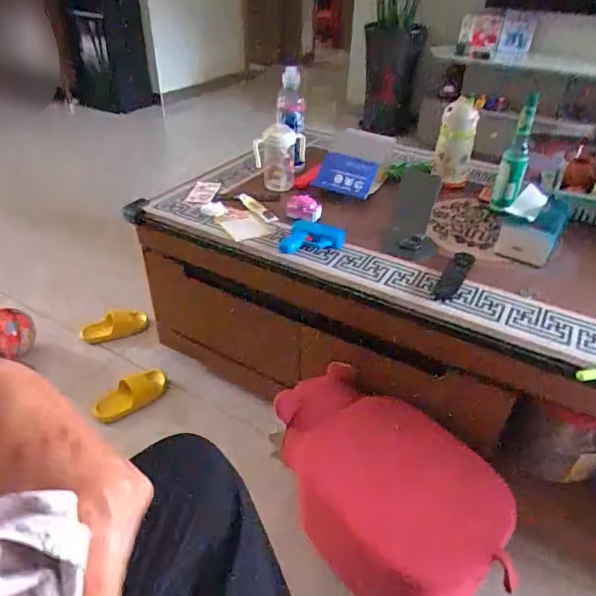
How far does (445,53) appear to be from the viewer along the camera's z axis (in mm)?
2355

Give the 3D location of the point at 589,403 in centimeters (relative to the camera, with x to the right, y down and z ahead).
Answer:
(44.5, 16.1, 72.0)

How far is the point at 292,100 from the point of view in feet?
3.81

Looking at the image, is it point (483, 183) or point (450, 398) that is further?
point (483, 183)

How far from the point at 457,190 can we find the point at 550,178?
21.8cm

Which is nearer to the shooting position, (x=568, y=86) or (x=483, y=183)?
(x=483, y=183)

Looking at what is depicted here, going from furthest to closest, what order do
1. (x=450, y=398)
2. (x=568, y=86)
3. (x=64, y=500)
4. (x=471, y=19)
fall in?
(x=471, y=19) > (x=568, y=86) > (x=450, y=398) > (x=64, y=500)

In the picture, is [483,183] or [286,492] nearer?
[286,492]

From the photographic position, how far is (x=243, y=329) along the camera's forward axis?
1.00m

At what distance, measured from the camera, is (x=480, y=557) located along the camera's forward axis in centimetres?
66.9

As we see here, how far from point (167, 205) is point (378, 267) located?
0.46 metres

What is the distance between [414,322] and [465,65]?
2.24m

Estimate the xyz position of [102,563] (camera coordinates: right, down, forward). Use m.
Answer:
(-0.088, 0.120, 0.214)

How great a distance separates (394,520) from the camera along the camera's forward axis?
73.6cm

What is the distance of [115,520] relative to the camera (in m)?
0.22

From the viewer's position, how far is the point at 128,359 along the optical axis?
3.930 feet

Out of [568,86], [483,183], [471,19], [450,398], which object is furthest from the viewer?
[471,19]

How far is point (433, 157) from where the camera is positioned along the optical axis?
1.09 meters

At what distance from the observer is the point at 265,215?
96.3 cm

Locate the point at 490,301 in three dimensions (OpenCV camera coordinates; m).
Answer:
(0.306, 0.005, 0.748)

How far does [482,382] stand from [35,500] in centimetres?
68.3

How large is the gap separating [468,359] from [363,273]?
0.723 ft

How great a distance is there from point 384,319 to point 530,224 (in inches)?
12.96
